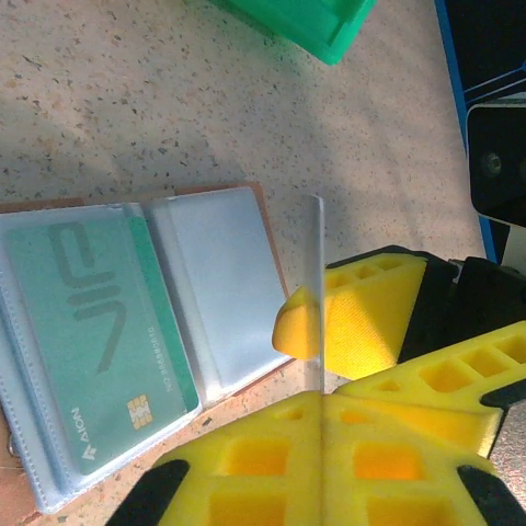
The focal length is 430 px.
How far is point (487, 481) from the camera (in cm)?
5.9
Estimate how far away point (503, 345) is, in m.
0.115
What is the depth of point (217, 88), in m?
0.243
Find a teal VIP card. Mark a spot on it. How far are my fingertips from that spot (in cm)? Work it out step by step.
Where the fingertips would meet: pixel (321, 419), depth ~ 9.3 cm
Teal VIP card: pixel (100, 317), depth ~ 15.6 cm
Ahead = object depth - fingertip depth = 15.6 - 9.3 = 6.3 cm
Right of the fingertips ~ -8.0 cm
Down from the fingertips ~ -1.4 cm
Straight-line distance = sqrt(ahead**2 + right**2 + down**2) = sqrt(6.3**2 + (-8.0)**2 + (-1.4)**2) = 10.3 cm
